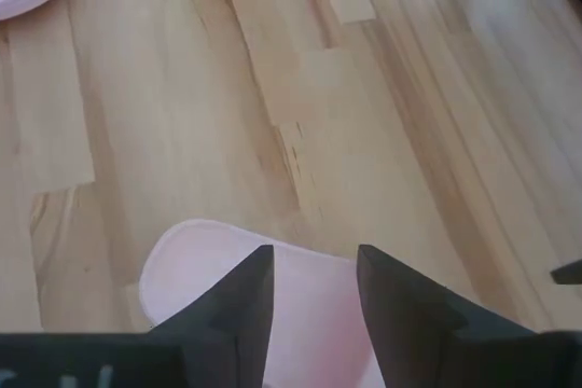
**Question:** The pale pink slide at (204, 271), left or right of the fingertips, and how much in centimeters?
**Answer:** 6.3 centimetres left.

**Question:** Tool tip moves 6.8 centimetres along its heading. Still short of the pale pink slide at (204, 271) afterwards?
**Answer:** Yes.

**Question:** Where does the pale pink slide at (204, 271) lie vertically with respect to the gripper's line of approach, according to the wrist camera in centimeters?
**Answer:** 6.4 centimetres down.

